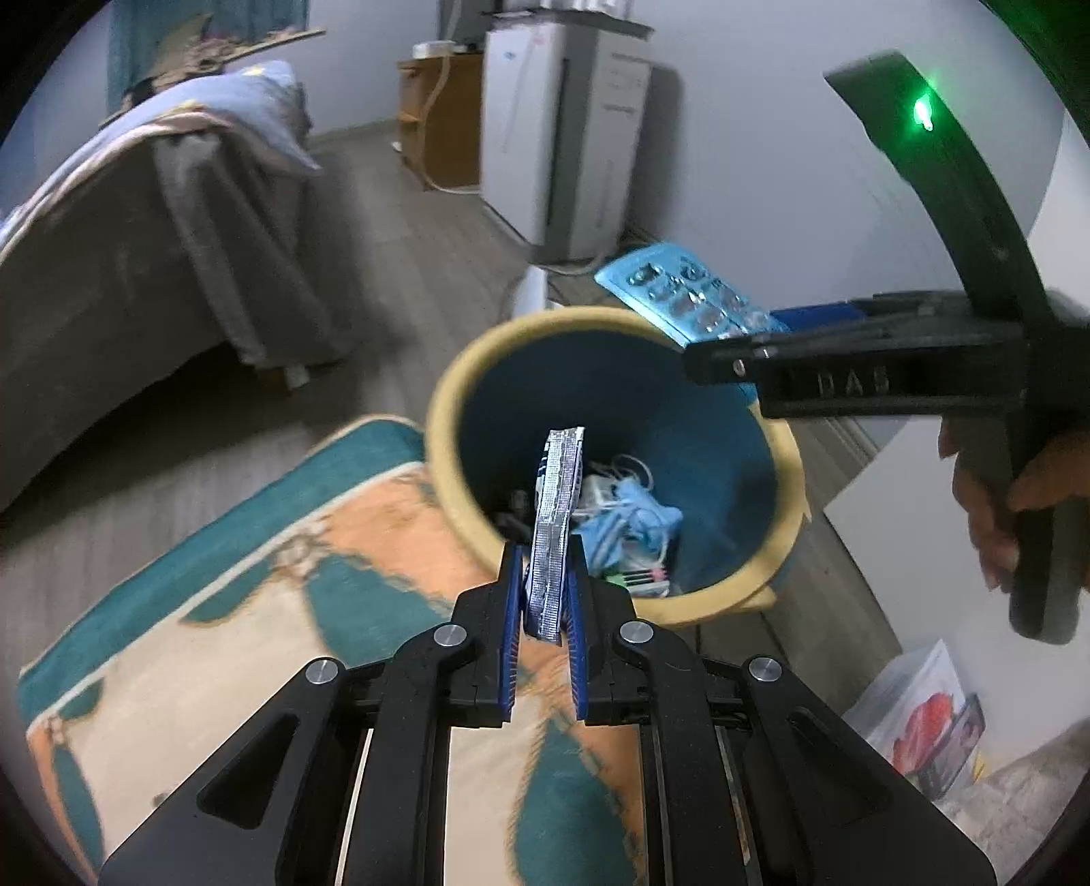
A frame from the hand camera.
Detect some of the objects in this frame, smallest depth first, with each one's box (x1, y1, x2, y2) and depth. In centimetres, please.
- blue face mask: [574, 478, 683, 576]; 39.8 cm
- wooden cabinet: [398, 53, 483, 187]; 107.7 cm

